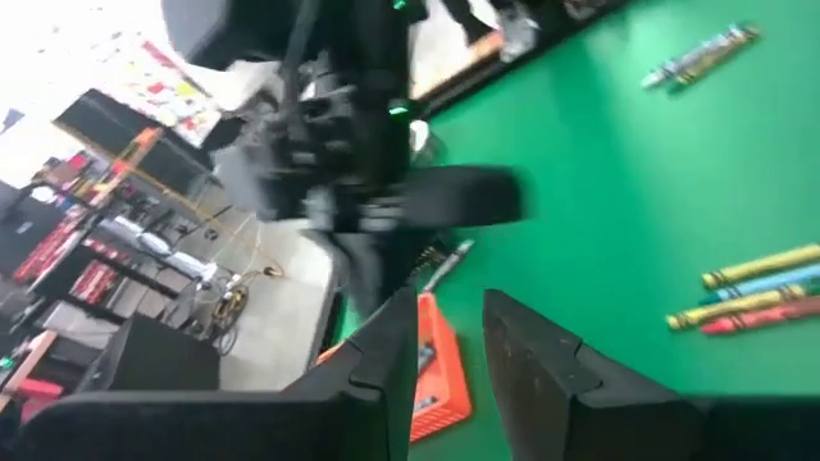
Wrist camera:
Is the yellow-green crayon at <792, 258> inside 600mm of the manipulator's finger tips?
Yes
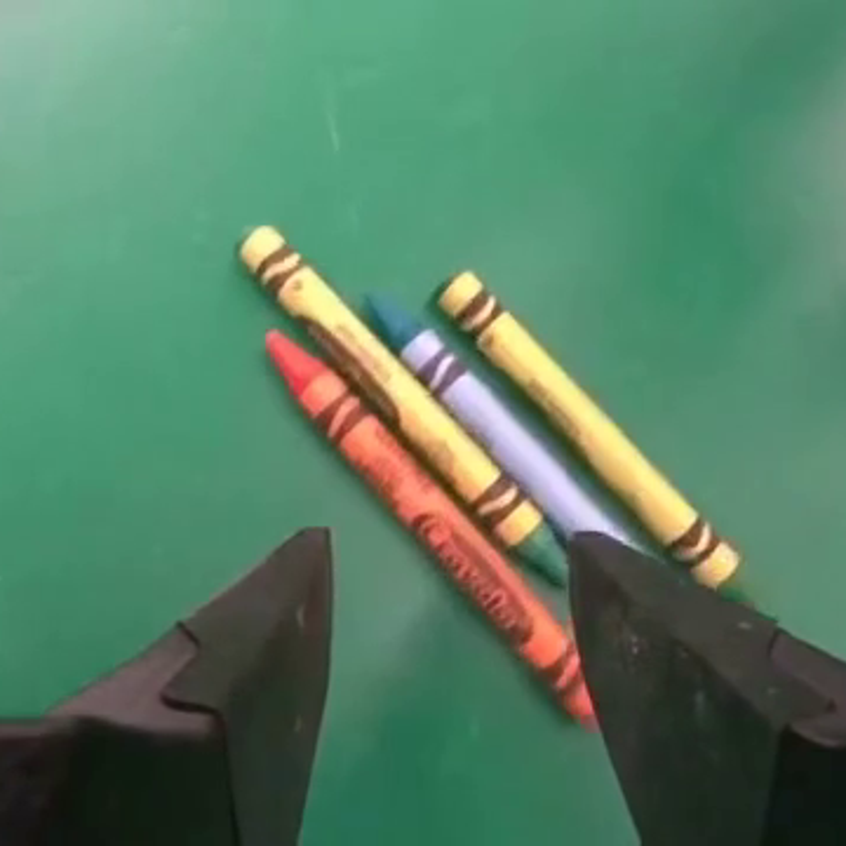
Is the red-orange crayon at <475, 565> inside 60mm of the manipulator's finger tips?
Yes
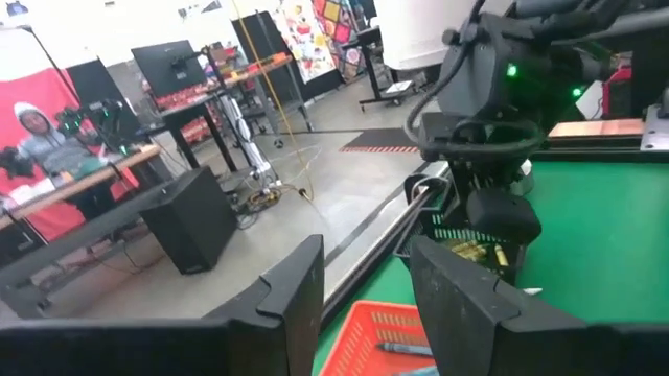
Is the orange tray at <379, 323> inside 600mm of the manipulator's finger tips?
Yes
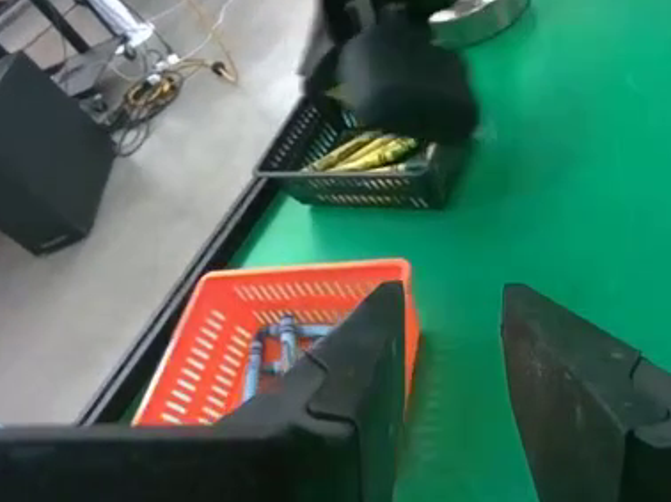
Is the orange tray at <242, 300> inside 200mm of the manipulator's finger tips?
No
